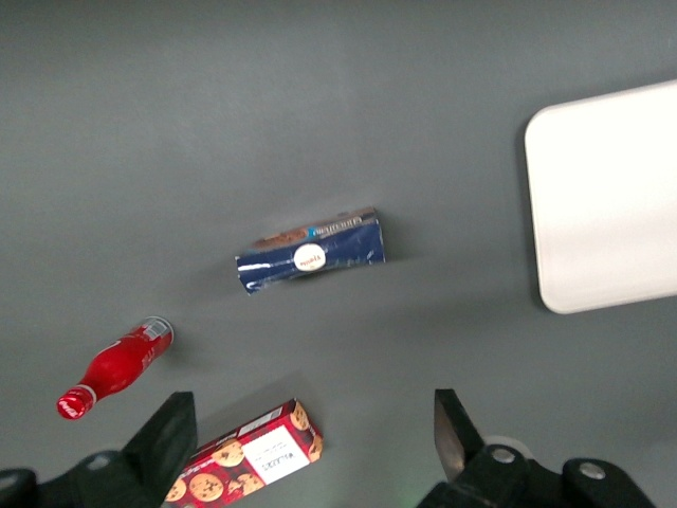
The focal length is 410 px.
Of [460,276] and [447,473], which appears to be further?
[460,276]

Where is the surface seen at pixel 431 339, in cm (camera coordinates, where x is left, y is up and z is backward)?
(-11.2, -10.0, -51.3)

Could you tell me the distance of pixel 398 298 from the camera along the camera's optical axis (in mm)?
496

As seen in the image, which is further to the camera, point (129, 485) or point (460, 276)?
point (460, 276)

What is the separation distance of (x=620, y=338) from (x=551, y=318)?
0.098 metres

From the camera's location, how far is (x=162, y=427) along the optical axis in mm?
124

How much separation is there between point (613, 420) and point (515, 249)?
29.1cm

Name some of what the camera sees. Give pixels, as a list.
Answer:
- red bottle (114, 368)

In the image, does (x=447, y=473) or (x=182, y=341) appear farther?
(x=182, y=341)

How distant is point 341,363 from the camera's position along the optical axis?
0.518 meters

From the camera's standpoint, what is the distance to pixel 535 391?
1.768 ft

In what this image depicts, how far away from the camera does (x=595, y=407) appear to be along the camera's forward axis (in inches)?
21.62

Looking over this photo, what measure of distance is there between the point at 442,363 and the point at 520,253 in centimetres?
16.7

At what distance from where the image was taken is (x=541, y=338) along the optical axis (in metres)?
0.521

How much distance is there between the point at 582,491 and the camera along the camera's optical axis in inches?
3.47

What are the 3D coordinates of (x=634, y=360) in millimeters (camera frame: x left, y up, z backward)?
(-382, -132, -532)

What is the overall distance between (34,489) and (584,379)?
598mm

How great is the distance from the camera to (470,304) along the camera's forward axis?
1.652 ft
